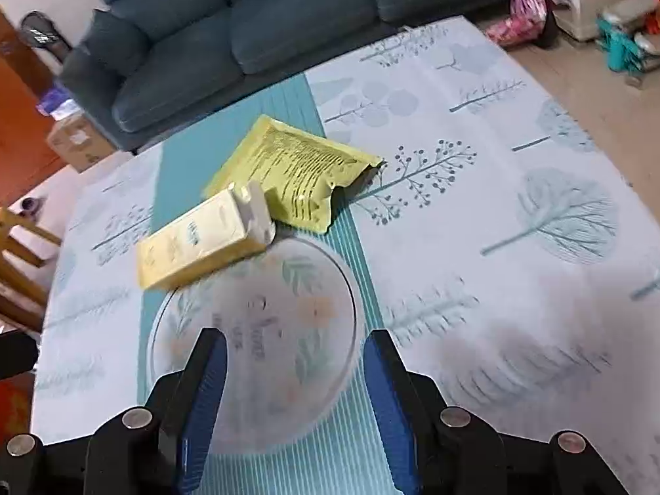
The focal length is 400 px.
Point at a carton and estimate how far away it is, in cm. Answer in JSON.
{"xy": [204, 246], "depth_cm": 33.9}
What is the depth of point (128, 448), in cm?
7.1
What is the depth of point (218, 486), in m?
0.255
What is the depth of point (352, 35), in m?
1.373
